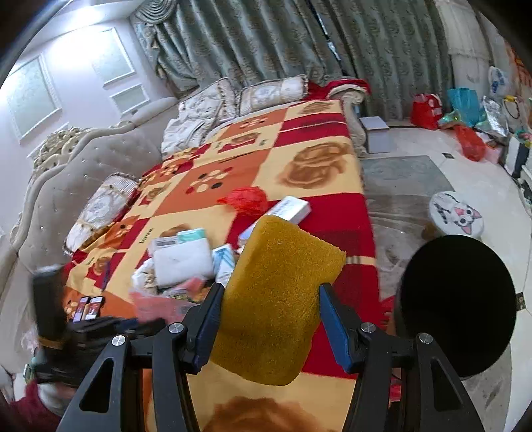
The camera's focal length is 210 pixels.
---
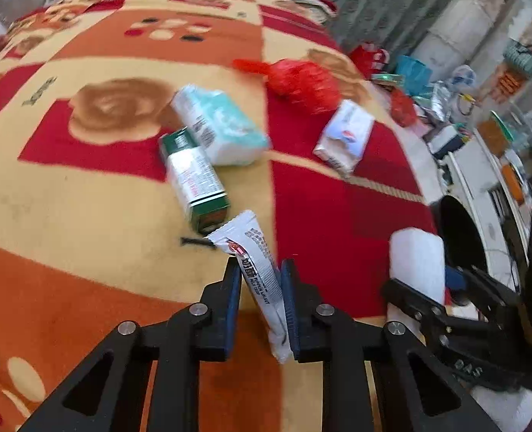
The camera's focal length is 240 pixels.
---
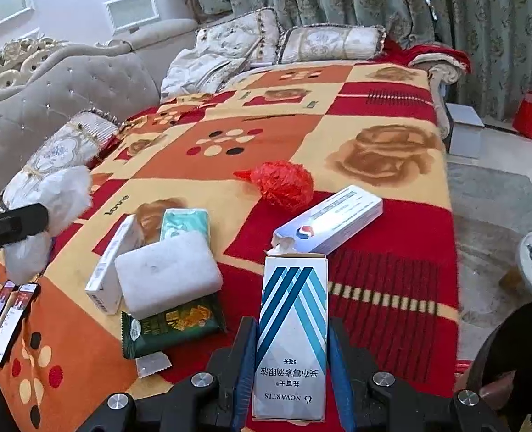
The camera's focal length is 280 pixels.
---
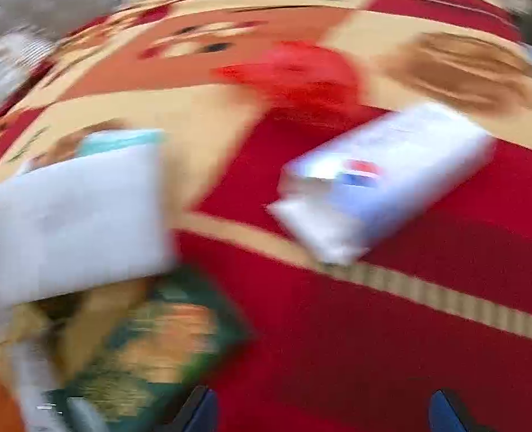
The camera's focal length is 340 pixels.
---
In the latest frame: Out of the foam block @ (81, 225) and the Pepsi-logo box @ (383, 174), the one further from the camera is the Pepsi-logo box.
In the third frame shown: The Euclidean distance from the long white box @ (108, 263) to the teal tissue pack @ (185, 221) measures 9.9 cm.
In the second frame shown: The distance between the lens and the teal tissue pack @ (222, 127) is 15.3 cm.
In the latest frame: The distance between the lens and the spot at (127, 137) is 20.2 cm.
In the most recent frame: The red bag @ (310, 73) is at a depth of 17.3 cm.
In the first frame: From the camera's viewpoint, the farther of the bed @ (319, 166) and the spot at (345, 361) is the bed @ (319, 166).
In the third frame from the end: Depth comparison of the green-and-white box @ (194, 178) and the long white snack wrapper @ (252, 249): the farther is the green-and-white box.
